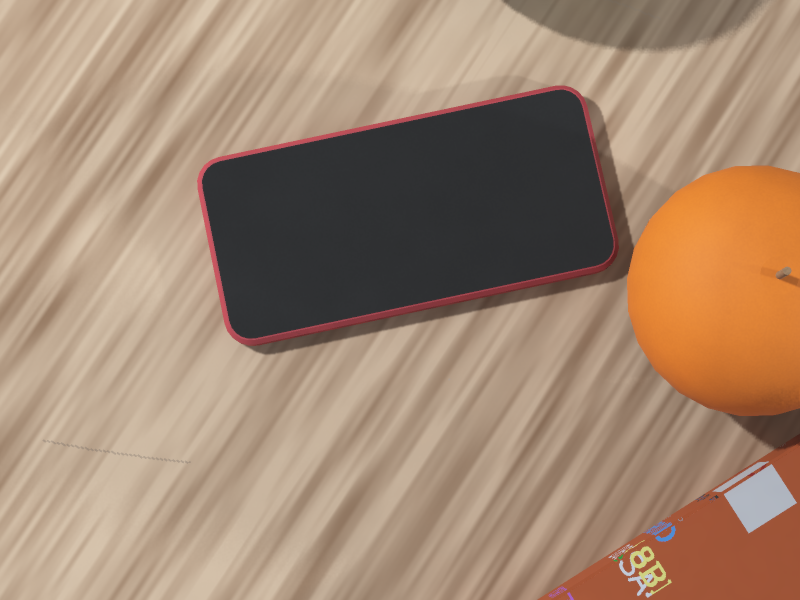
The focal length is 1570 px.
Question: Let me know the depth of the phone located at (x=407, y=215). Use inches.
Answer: 21.8

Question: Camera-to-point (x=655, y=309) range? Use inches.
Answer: 19.7

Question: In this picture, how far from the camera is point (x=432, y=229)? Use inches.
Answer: 21.8

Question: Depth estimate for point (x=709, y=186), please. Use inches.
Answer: 19.8

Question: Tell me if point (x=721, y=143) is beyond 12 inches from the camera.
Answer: Yes

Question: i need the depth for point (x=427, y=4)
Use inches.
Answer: 22.5

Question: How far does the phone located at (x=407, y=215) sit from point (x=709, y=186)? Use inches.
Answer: 4.3

